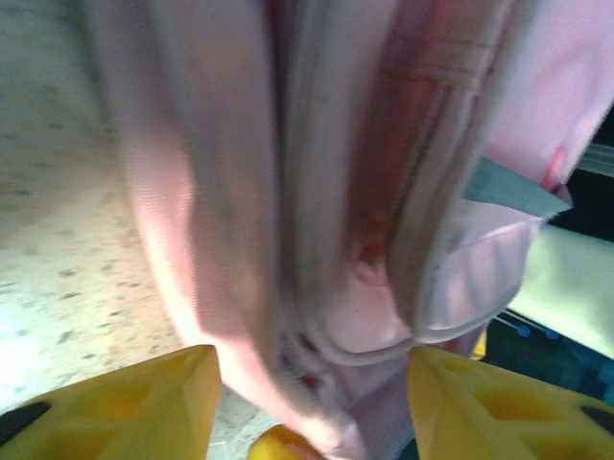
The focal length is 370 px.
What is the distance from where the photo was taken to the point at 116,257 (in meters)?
0.117

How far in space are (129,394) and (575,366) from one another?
0.760 metres

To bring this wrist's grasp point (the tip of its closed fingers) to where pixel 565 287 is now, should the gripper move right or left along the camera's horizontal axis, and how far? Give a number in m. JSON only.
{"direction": "right", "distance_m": 0.315}

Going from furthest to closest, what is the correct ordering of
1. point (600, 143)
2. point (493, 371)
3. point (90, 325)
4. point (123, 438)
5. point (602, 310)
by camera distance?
point (600, 143)
point (602, 310)
point (90, 325)
point (493, 371)
point (123, 438)

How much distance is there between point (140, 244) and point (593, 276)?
1.672 ft

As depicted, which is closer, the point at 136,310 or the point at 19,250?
the point at 19,250

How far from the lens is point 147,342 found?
0.138 m

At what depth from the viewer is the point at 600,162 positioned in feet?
2.303

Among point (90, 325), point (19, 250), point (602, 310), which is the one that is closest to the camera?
point (19, 250)

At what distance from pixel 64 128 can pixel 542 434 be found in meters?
0.118

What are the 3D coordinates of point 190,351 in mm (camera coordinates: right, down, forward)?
(-27, 28, 85)

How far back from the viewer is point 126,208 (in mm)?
113

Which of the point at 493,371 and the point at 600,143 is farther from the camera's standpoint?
the point at 600,143

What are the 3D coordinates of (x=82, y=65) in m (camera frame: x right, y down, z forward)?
(-0.055, -0.040, 0.091)

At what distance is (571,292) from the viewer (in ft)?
1.471

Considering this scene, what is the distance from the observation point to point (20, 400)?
11.0 centimetres

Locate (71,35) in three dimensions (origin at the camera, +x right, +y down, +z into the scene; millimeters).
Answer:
(-56, -46, 87)

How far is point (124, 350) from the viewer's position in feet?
0.433

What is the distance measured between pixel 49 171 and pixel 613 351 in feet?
1.838

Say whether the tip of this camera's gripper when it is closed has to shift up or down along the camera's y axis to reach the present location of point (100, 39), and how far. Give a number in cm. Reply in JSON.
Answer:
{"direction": "up", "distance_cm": 7.9}

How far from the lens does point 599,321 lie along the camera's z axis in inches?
16.92

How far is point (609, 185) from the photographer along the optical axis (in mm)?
694

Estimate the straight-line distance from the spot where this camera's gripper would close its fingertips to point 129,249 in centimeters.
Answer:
7.0

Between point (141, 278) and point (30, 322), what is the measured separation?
1.29 inches

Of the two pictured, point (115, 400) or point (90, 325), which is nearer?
point (115, 400)

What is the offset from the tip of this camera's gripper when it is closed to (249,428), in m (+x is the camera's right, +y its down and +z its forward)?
(-0.035, 0.085, 0.129)
